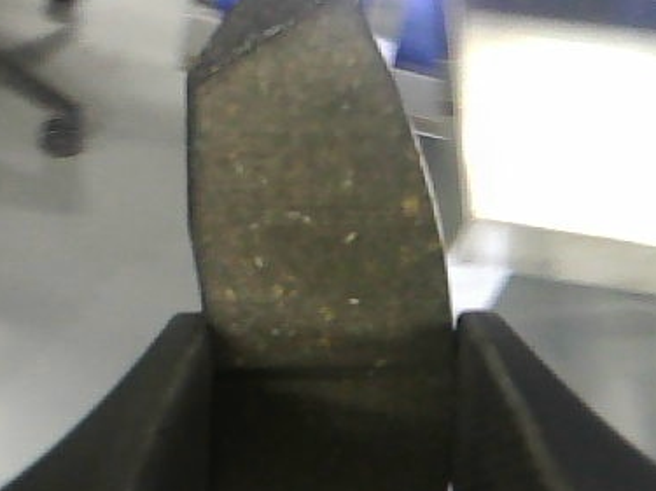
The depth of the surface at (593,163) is 41.1 centimeters.
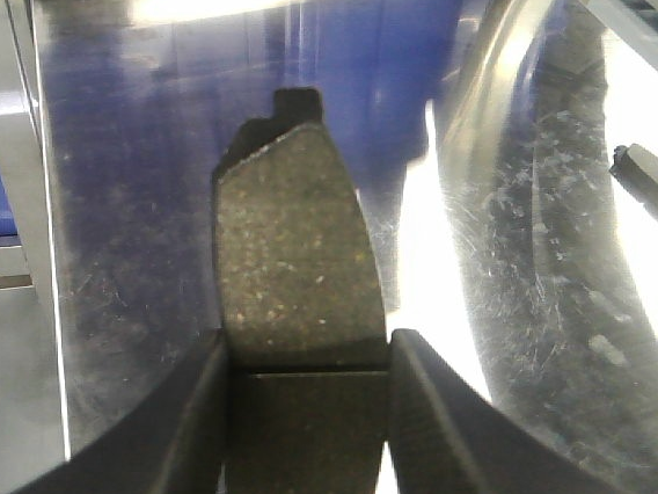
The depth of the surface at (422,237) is 39.6 centimeters.
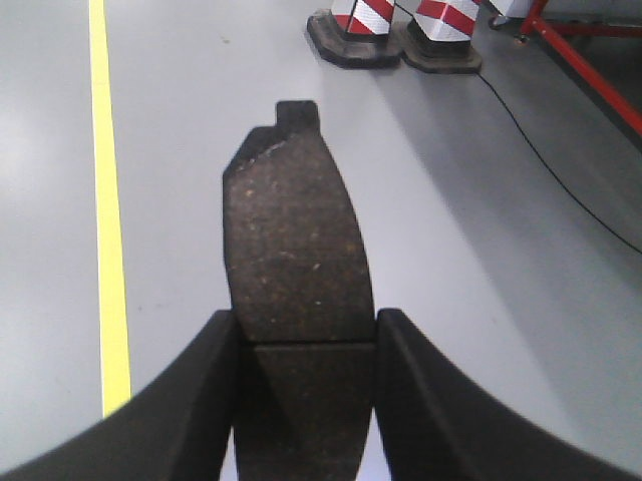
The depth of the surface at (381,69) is 206.5 centimeters.
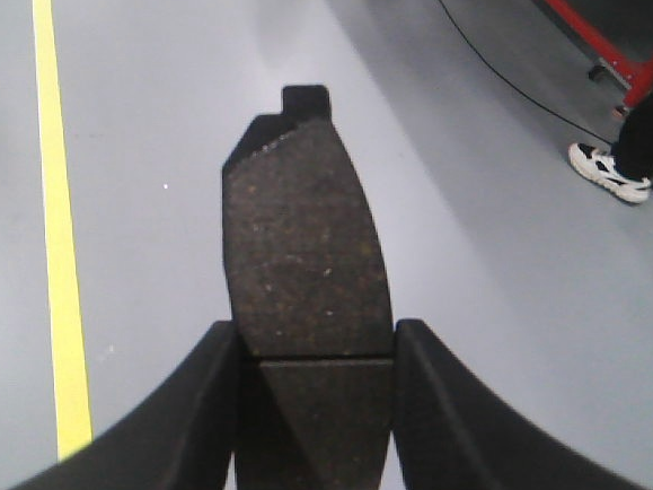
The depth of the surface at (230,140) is 155.0 centimeters.
